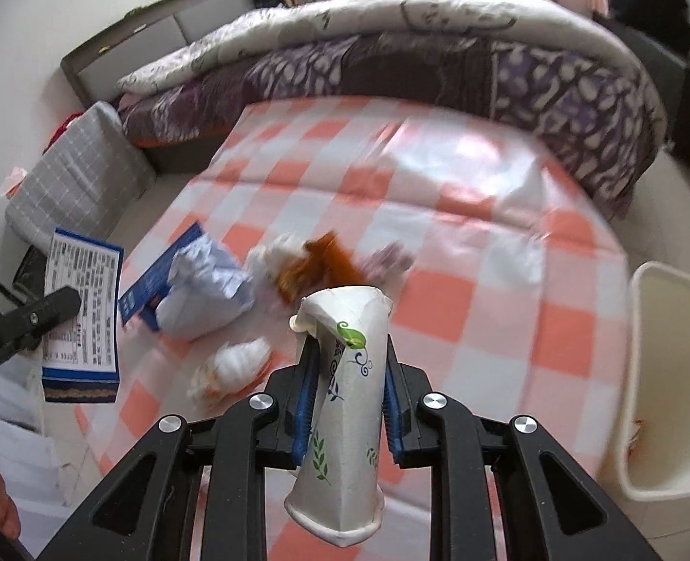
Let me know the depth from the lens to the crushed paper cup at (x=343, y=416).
0.080 meters
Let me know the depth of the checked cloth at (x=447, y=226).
0.272 meters
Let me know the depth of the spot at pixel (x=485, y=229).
0.259 meters
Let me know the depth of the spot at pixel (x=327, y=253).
0.241 meters
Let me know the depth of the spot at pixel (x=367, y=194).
0.321 meters
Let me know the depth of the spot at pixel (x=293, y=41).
0.534 meters
